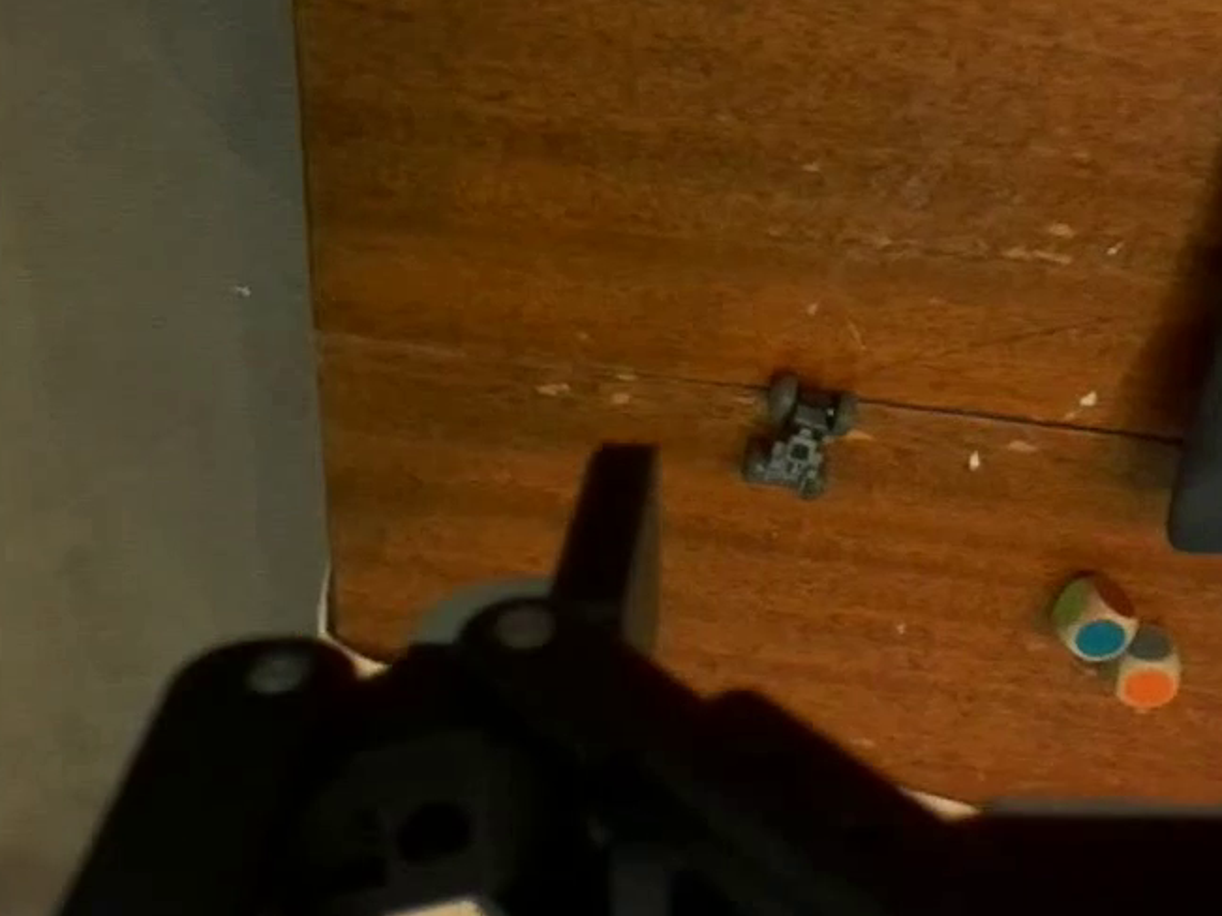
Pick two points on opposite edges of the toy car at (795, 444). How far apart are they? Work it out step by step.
True size ≈ 3.3 cm
Edge pixels: (780, 487), (815, 388)
Size in the image = √((815 − 780)² + (487 − 388)²) = 105 px
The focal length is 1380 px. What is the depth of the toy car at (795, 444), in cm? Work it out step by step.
Depth = focal length × true size / size in the image = 1380 × 3.3 / 105 = 43.4 cm
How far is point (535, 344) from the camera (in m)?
0.413
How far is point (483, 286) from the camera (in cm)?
40.3
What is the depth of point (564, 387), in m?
0.420
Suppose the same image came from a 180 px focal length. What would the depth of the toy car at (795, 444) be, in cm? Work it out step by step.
Depth = focal length × true size / size in the image = 180 × 3.3 / 105 = 5.7 cm
